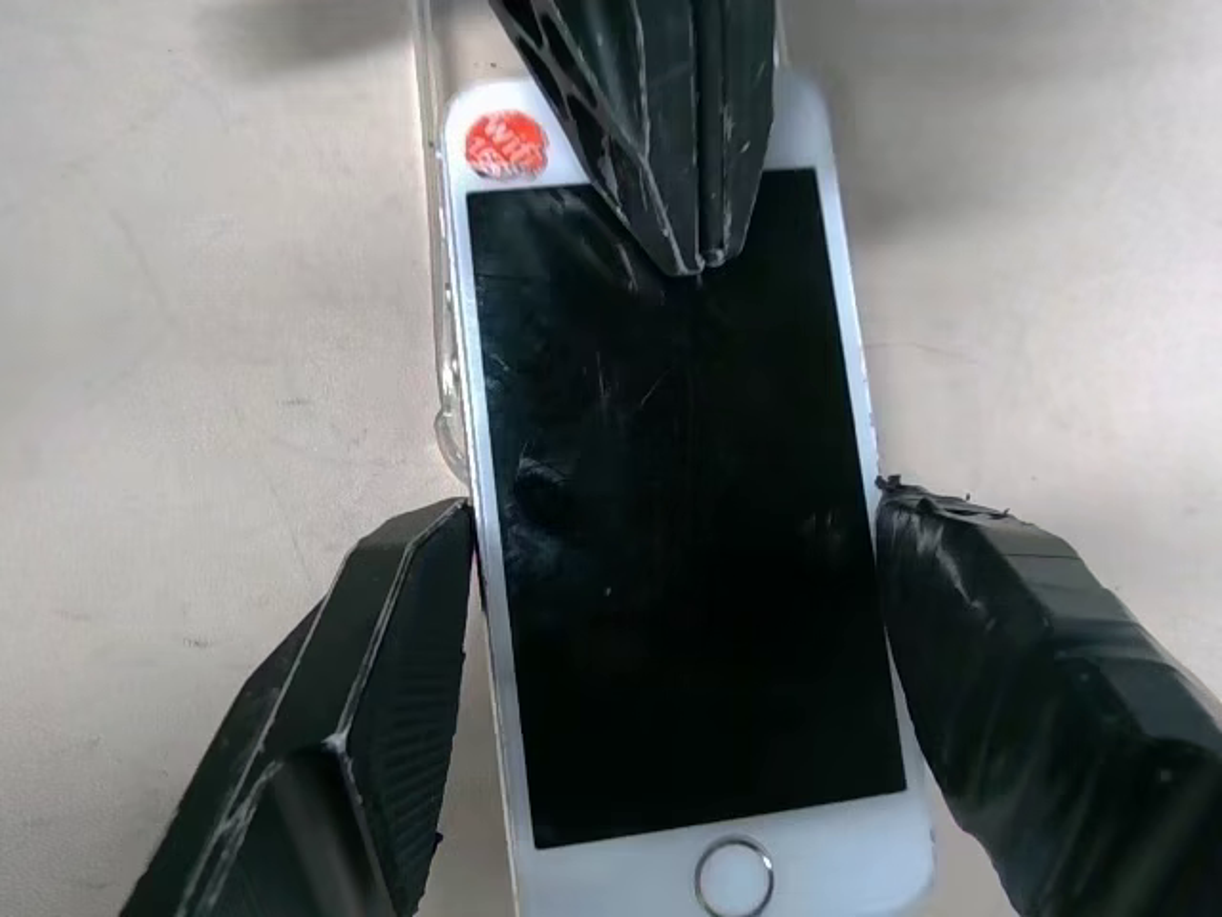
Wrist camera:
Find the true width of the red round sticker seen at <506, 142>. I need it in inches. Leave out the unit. 0.4
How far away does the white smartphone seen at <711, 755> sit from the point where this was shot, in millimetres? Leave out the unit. 92
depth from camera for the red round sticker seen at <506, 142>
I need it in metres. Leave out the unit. 0.100
